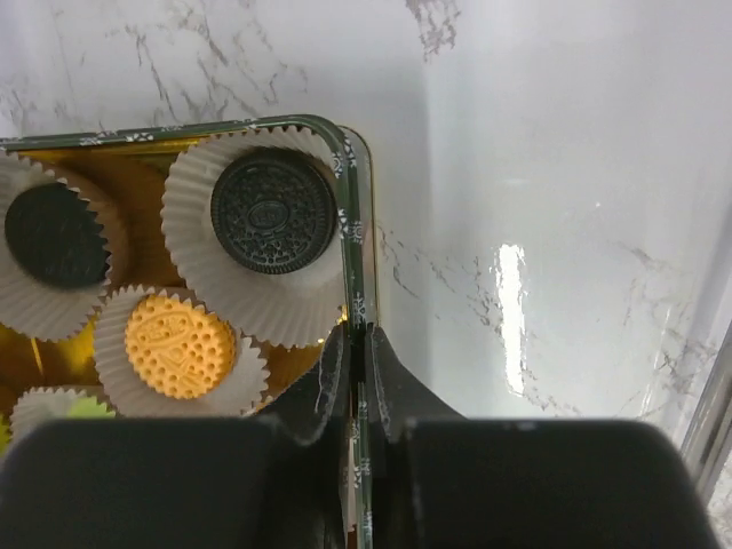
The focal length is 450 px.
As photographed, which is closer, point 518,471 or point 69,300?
point 518,471

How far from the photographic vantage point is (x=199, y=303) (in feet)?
0.53

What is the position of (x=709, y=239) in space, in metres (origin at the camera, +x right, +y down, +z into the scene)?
(0.122, -0.013, 0.156)

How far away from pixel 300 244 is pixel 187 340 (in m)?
0.06

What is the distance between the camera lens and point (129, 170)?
6.74 inches

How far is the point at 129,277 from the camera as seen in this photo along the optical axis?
17.7 centimetres

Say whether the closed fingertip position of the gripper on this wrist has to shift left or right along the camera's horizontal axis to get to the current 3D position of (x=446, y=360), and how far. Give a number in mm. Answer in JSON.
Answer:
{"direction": "right", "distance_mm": 36}

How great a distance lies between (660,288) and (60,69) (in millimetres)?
254

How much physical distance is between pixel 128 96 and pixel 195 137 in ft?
0.21

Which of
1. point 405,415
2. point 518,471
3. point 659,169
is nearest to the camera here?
point 518,471

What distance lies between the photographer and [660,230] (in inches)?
6.24

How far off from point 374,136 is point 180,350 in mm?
108

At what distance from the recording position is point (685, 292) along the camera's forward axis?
162 millimetres

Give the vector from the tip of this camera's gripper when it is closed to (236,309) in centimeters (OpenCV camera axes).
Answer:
(-4.3, -0.9, 0.9)

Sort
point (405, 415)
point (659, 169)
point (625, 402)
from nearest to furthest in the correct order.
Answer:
point (405, 415) < point (659, 169) < point (625, 402)

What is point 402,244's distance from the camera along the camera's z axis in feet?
0.58

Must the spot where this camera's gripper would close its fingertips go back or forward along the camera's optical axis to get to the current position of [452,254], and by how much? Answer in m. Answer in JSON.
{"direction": "forward", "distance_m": 0.026}

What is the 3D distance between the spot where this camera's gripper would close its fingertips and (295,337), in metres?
0.02

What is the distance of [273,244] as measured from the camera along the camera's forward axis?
14.9 centimetres

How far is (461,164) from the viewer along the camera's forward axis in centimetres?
16.5

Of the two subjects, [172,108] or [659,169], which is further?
[172,108]

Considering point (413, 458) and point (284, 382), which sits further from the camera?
point (284, 382)

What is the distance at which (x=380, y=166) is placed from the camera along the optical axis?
17.1cm

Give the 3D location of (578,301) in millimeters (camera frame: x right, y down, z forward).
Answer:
(82, 10, 170)

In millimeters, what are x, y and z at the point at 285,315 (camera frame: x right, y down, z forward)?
(-28, 14, 158)

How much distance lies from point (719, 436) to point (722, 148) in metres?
0.11

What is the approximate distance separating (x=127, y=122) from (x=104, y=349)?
3.68 inches
